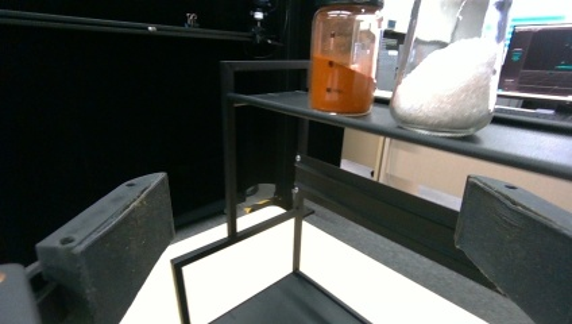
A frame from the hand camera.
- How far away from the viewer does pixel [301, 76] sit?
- 139.5 centimeters
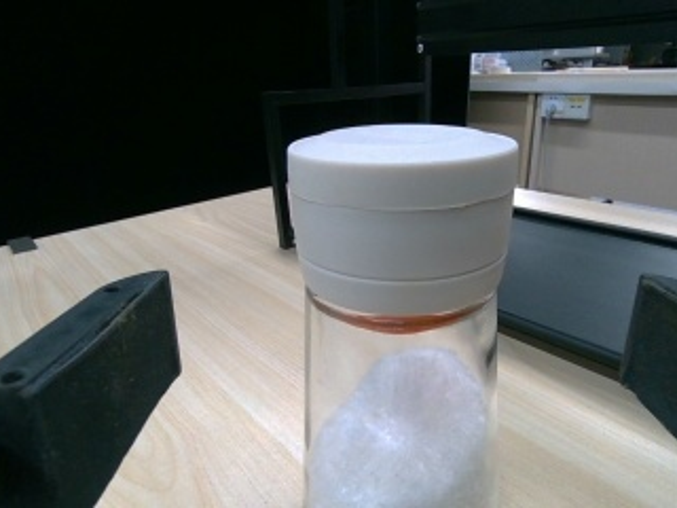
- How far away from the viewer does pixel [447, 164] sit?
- 9.2 centimeters
